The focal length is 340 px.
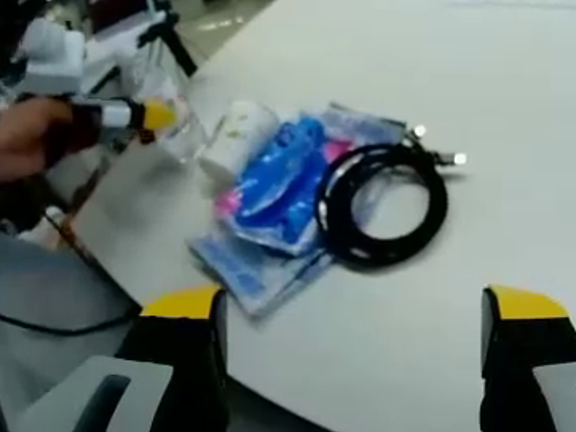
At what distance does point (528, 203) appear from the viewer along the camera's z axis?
0.693 ft

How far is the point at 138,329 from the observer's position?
0.09 m

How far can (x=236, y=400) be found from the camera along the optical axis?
23.2 centimetres

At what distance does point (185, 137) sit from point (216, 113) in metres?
0.11

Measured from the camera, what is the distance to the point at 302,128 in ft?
1.00

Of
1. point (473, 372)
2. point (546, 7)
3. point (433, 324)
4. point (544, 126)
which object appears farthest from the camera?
point (546, 7)

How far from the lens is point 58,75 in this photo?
0.25 m

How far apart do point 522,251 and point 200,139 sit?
0.36m

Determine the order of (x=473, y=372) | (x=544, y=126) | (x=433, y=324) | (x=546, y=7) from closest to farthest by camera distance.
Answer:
(x=473, y=372) < (x=433, y=324) < (x=544, y=126) < (x=546, y=7)

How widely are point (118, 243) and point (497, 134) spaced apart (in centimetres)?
44.8

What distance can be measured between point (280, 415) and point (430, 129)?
280 millimetres

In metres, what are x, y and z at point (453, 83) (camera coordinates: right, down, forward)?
(0.179, -0.139, 0.313)

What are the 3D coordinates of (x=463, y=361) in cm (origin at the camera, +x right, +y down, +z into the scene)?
(10.4, 9.9, 18.1)

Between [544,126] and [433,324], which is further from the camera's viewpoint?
[544,126]

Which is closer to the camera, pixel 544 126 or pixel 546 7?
pixel 544 126

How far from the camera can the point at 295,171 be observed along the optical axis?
29.3cm

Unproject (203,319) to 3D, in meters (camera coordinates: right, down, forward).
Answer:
(-0.025, 0.031, 0.095)

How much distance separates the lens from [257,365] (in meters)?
0.24

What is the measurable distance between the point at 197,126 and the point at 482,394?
39.2 centimetres

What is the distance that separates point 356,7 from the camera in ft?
1.72

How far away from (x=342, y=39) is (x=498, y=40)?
24.3 centimetres

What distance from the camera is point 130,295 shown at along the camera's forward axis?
0.34 metres

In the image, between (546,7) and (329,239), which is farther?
(546,7)
